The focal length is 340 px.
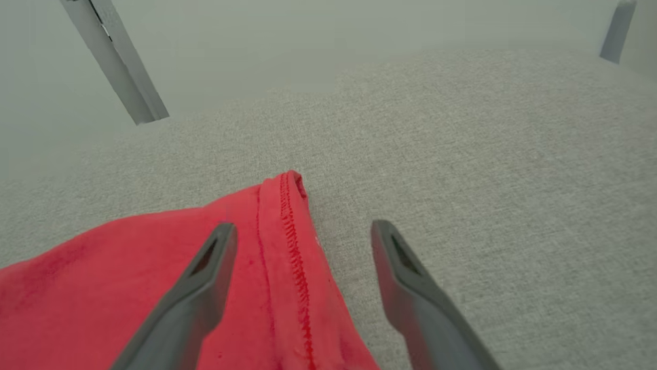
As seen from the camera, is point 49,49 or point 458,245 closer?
point 458,245

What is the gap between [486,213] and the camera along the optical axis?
0.593 ft

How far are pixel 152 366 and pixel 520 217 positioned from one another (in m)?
0.18

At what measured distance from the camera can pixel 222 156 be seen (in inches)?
10.04

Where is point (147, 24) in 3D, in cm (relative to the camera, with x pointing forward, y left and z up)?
(55.0, 30.7, 27.4)

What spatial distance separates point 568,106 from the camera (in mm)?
253

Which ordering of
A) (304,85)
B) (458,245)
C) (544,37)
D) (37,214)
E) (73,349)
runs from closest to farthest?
(73,349), (458,245), (37,214), (304,85), (544,37)

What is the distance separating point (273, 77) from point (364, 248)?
1.832 feet

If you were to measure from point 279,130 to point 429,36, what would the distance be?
533mm

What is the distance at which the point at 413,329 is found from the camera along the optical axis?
7.6cm

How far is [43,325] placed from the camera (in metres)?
0.13

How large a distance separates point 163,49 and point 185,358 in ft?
2.11

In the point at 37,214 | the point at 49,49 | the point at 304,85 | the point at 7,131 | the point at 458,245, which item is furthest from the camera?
the point at 7,131

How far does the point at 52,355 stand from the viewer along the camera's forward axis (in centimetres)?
12.3

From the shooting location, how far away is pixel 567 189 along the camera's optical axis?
18.9cm

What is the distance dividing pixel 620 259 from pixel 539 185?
5.2 centimetres

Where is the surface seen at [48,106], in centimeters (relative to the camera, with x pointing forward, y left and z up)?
(59.2, 54.1, 15.5)

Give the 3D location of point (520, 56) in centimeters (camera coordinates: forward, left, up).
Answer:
(33.1, -17.5, 11.8)

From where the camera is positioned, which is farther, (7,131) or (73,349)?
(7,131)

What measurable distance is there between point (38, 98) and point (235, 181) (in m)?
0.62

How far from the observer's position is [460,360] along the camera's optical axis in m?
0.07

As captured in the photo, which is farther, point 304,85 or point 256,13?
point 256,13

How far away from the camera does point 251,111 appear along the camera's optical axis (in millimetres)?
320
